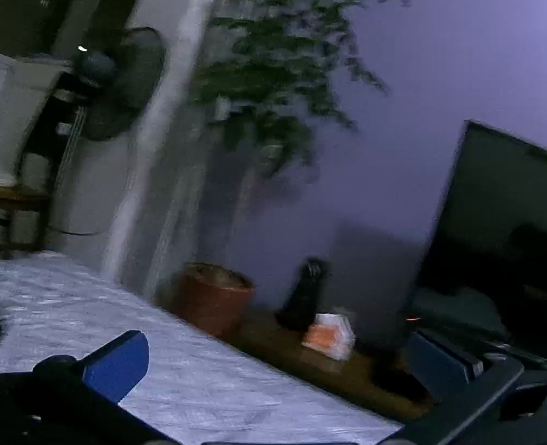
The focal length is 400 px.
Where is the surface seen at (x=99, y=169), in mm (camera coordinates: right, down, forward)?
(-662, -207, 1455)

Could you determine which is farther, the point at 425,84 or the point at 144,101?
the point at 425,84

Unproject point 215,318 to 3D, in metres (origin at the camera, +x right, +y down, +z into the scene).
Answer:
(-0.189, 0.312, 1.296)

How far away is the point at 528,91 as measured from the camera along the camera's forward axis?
53.19 inches

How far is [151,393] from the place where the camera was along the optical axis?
1.832 ft

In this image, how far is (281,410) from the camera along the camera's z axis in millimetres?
627

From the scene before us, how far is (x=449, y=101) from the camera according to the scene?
1484mm

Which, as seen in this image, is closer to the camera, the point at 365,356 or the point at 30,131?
the point at 365,356

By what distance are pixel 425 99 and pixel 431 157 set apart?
246 millimetres

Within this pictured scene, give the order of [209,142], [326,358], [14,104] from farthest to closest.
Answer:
[14,104], [209,142], [326,358]

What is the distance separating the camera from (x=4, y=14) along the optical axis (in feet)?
7.233

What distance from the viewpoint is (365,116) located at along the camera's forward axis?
161.5 centimetres

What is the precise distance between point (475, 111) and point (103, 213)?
1.488 meters

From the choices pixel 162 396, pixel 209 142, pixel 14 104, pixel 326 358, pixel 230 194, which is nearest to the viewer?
pixel 162 396

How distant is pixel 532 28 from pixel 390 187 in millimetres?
975

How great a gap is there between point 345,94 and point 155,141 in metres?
0.801

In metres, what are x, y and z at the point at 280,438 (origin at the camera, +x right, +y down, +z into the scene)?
(0.009, 0.319, 0.548)

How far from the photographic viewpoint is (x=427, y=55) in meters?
1.520

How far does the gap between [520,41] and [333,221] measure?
1.132 meters

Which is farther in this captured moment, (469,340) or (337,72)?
(337,72)

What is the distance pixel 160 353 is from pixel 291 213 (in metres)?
1.099

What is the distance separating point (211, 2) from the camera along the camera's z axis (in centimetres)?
143.5

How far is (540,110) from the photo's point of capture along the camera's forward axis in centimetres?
132.8
